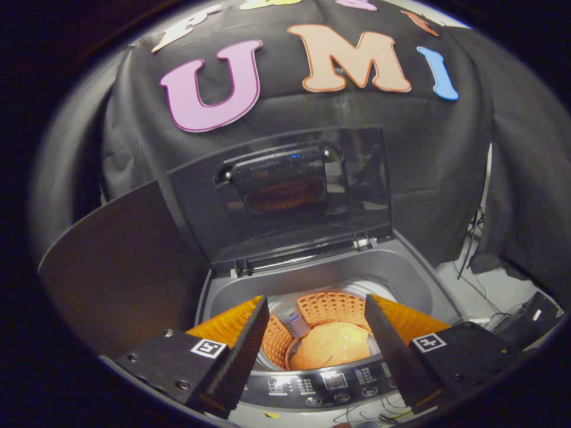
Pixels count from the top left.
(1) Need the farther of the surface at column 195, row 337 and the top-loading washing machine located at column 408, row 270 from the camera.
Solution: The top-loading washing machine located at column 408, row 270, by depth.
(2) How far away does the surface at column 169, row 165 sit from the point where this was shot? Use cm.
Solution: It's about 49.4 cm away.
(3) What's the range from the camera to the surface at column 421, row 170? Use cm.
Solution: The surface at column 421, row 170 sits about 49.9 cm away.
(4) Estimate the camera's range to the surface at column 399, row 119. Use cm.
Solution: 41.9 cm from the camera.
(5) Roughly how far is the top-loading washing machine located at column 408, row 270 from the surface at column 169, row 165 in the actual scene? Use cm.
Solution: About 65.8 cm, straight-line.
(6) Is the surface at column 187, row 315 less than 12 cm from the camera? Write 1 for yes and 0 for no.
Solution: 0
